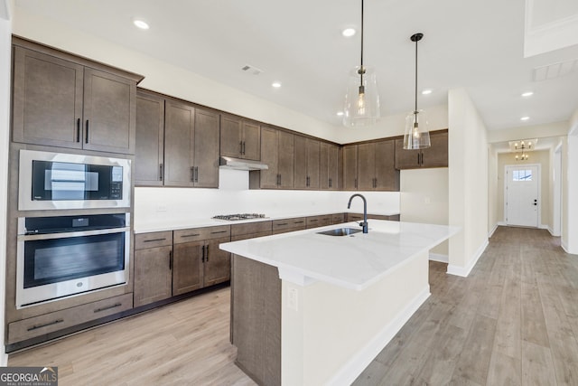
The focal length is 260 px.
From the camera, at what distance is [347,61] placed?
3.13 meters

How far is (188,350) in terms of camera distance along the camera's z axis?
2123mm

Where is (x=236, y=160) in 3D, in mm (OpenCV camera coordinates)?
(-770, -474, 3721)

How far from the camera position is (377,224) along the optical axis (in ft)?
9.79

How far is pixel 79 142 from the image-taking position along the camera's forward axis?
2.30 m

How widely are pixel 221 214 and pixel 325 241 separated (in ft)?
7.93

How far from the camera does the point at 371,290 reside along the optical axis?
2098 mm

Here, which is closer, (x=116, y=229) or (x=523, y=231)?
(x=116, y=229)

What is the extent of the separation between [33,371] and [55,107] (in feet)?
6.75

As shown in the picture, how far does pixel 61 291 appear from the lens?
2207 millimetres

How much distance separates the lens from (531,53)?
2.96 metres

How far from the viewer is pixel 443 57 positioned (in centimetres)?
303

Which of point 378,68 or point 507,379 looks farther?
point 378,68

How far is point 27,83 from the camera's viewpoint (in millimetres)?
2055

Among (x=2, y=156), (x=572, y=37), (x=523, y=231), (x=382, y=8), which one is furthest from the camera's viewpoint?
(x=523, y=231)

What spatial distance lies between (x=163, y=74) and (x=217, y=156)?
4.01 ft

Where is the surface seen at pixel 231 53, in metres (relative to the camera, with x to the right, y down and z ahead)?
(-0.68, -1.66, 3.04)

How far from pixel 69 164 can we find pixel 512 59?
15.9 ft

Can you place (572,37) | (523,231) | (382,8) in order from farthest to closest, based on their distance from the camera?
1. (523,231)
2. (572,37)
3. (382,8)

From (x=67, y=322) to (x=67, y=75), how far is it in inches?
85.0

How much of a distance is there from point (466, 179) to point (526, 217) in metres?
7.94

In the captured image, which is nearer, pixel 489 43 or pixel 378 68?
pixel 489 43

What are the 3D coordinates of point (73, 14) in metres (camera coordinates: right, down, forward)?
(-2.04, -1.68, 2.42)
